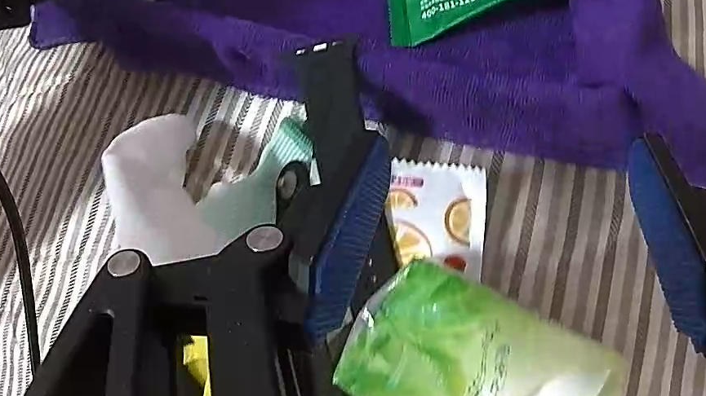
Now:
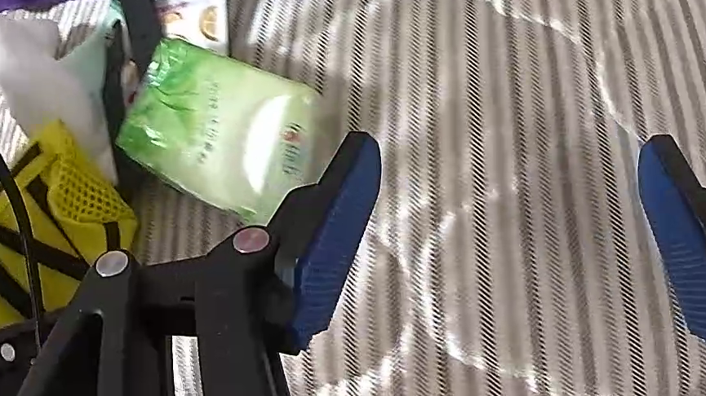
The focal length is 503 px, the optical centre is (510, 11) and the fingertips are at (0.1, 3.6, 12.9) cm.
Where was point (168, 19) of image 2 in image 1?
[394, 199]
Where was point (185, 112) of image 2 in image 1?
[447, 363]
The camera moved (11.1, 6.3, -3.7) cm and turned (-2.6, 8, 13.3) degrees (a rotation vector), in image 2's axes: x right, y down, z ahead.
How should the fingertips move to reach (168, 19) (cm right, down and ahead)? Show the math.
Same point in image 1: (394, 199)
Lens distortion: too large to triangulate
Depth by eye ≈ 19.4 cm
Right of the camera ≈ -15.9 cm
Down from the camera ≈ 0.4 cm
Offset = (right, down, depth) − fingertips = (-15.9, 0.4, 19.4) − (0.1, 3.6, 12.9) = (-16.0, -3.2, 6.5) cm
If I closed now, would that point be between the fingertips? no
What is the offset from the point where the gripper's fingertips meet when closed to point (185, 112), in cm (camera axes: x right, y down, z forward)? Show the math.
Same point in image 1: (447, 363)
Lens distortion: too large to triangulate
Depth by eye ≈ 15.6 cm
Right of the camera ≈ -12.1 cm
Down from the camera ≈ 3.8 cm
Offset = (right, down, depth) − fingertips = (-12.1, 3.8, 15.6) − (0.1, 3.6, 12.9) = (-12.2, 0.2, 2.7) cm
If I closed now, would that point be between the fingertips? no
